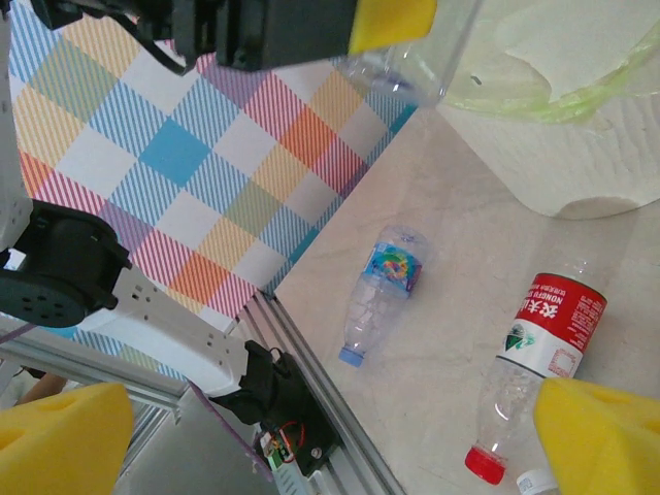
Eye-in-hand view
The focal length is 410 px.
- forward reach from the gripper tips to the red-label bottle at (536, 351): 8.1 inches.
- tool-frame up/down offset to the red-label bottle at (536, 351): Down 6.3 inches.
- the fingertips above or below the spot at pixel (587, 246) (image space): Below.
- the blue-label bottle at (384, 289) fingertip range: 17.4 inches.
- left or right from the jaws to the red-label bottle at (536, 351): Right.
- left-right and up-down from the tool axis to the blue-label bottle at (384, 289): Right 2.9 inches, down 8.2 inches.
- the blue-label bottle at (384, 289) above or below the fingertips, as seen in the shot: Above.
